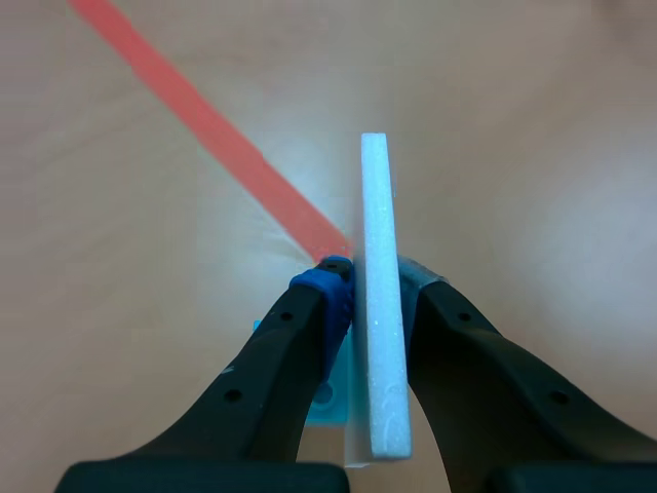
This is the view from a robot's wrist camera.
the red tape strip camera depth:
200 millimeters
